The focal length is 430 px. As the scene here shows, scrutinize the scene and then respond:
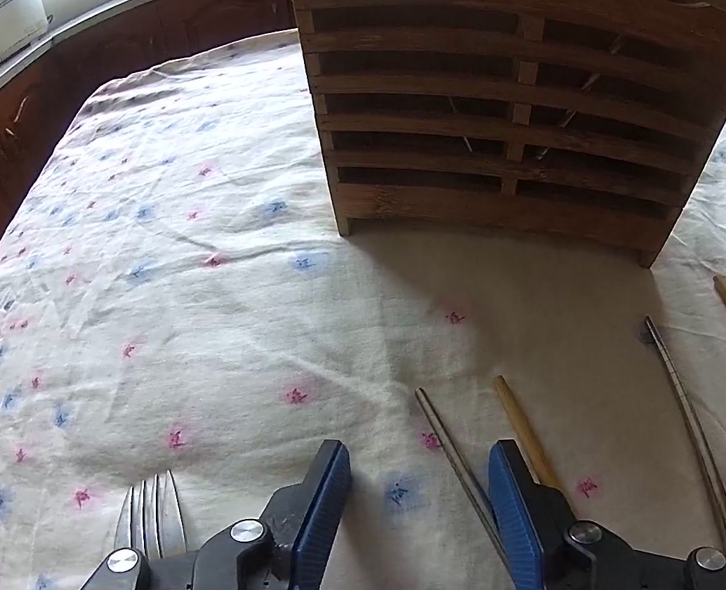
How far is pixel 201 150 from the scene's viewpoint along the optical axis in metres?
0.246

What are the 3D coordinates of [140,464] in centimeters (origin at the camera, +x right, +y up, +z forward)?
(-7.7, -5.4, 12.5)

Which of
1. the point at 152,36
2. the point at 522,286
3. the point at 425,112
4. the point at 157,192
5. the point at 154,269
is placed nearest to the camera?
the point at 425,112

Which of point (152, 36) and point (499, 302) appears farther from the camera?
point (152, 36)

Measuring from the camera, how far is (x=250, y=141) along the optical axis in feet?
0.796

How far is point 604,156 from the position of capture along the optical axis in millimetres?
132

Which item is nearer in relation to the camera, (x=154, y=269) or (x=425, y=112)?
(x=425, y=112)

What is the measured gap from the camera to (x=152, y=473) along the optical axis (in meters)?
0.122

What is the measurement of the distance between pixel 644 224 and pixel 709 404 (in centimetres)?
7.5

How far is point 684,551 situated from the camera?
0.086 m

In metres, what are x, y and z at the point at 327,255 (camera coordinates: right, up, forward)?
(-0.014, 0.016, 0.174)

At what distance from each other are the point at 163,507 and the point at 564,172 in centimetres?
17.3

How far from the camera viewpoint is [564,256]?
163 millimetres

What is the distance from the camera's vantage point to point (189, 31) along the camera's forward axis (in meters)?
0.947

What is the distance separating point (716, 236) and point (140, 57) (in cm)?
131.7

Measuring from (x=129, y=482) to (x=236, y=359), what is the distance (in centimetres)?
5.9

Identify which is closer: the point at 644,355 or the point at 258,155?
the point at 644,355

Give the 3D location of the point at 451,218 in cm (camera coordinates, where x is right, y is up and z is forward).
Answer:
(3.4, 3.1, 16.9)

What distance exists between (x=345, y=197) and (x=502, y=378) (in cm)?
9.1

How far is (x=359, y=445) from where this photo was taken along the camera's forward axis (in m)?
0.123

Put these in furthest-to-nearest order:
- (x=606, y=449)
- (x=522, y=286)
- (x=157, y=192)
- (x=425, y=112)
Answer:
(x=157, y=192)
(x=522, y=286)
(x=425, y=112)
(x=606, y=449)

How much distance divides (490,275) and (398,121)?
0.067 meters

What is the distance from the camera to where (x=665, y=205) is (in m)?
0.136
